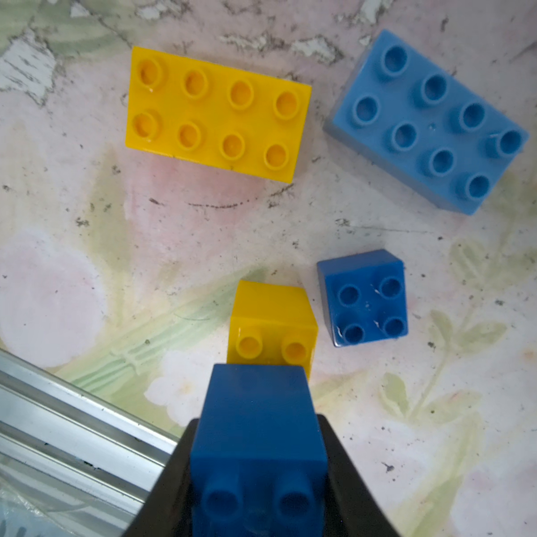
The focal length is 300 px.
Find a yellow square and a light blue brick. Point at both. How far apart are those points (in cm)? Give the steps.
Yellow square: at (271, 320), depth ~ 10.8 cm
Light blue brick: at (426, 120), depth ~ 10.7 cm
Offset in the image plane ~ 8.6 cm
Depth offset = 10.8 - 10.7 = 0.1 cm
Distance = sqrt(offset in the image plane**2 + depth offset**2) = sqrt(8.6**2 + 0.1**2) = 8.6 cm
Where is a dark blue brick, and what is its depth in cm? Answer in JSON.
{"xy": [257, 417], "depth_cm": 8.2}
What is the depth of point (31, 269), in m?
0.15
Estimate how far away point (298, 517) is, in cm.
6.7
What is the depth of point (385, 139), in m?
0.11
